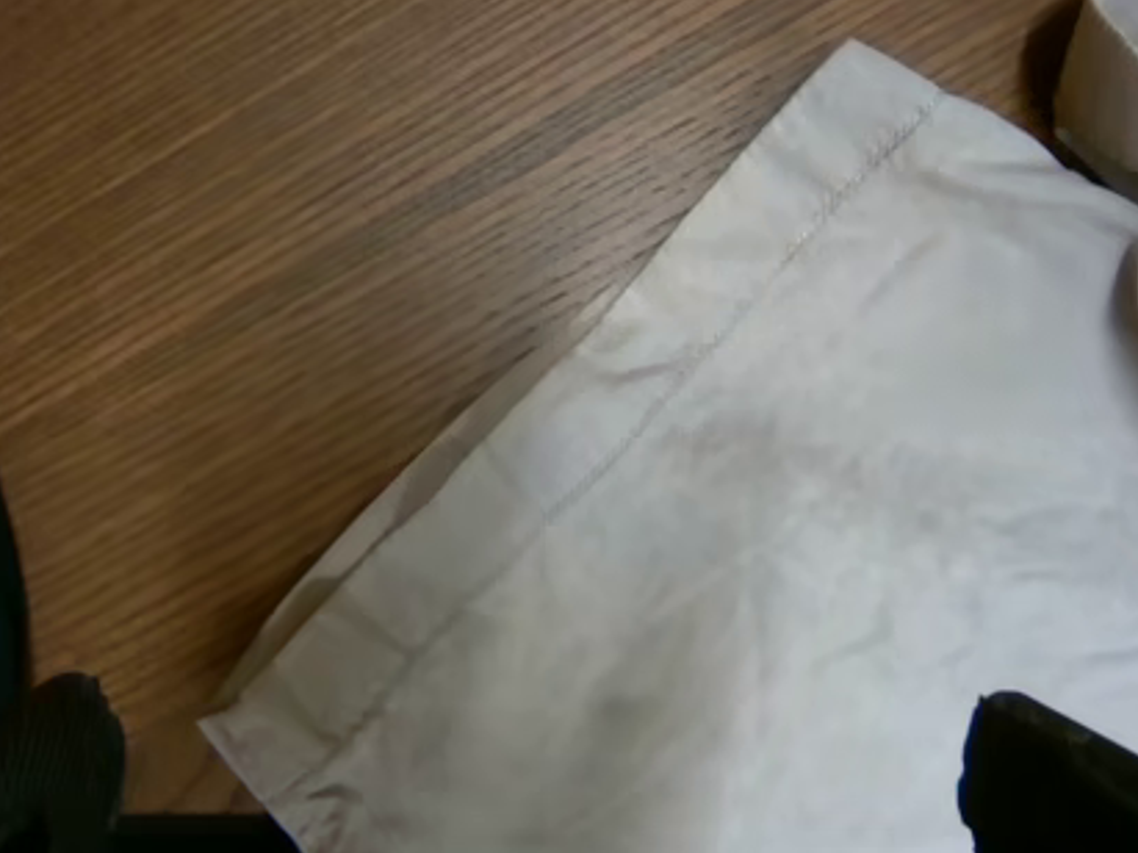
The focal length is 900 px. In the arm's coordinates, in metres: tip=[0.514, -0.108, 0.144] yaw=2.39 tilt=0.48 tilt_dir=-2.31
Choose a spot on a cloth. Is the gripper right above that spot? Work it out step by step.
Cloth: pixel (906, 474)
Where the gripper would land: (542, 542)
Offset right in the image ≈ 0.098 m
Offset up in the image ≈ 0.018 m
Image right, in the arm's axes = (cos(yaw), sin(yaw)) = (cos(2.39), sin(2.39)) = (-0.731, 0.683)
Image up, in the arm's axes = (-sin(yaw), cos(yaw)) = (-0.683, -0.731)
Move = offset right * image right + offset up * image up = 0.098 * (-0.731, 0.683) + 0.018 * (-0.683, -0.731) = (-0.084, 0.054) m
Target = tip + move = (0.514, -0.108) + (-0.084, 0.054) = (0.430, -0.054) m
Distance to move = sqrt((-0.084)^2 + 0.054^2) = 0.100 m
Lined up (within 0.02 m)? 0.100 >= 0.02, so no
